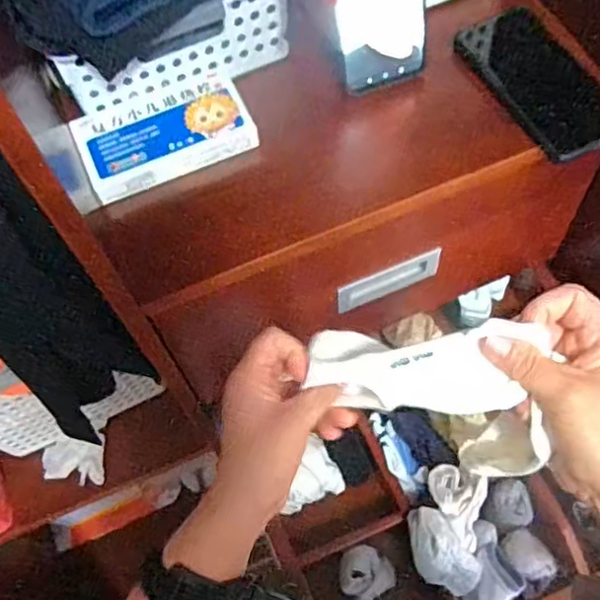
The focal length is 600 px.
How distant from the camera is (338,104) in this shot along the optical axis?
1.978ft

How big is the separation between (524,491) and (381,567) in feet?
0.551

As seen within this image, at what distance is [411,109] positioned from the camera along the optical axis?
0.609m

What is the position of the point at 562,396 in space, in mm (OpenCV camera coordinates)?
(137, 52, 309)

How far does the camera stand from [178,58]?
0.560 meters

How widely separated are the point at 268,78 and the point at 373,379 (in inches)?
13.73

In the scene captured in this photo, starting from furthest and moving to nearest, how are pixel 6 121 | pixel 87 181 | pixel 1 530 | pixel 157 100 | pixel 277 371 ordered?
pixel 1 530 → pixel 157 100 → pixel 87 181 → pixel 277 371 → pixel 6 121

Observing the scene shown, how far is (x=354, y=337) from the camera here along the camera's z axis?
39.9 centimetres

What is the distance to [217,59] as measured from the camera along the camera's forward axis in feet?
1.891

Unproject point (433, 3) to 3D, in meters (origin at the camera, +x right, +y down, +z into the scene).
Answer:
(0.124, -0.267, 0.614)

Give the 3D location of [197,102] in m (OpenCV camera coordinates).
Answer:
(-0.088, -0.165, 0.559)

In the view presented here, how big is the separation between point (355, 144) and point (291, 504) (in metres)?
0.376

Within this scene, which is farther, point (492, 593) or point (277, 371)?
point (492, 593)

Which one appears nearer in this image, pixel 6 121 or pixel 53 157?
pixel 6 121

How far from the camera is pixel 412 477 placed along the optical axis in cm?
60.2

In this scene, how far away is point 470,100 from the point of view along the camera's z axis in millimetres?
605

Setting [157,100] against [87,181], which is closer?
[87,181]

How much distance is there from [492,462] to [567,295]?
11.9cm

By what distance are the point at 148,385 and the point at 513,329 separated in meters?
0.557

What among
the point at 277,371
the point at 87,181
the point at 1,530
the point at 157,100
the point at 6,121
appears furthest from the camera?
the point at 1,530

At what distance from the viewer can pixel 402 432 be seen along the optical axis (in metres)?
0.626

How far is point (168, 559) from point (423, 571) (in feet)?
0.996

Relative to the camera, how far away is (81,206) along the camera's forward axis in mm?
518
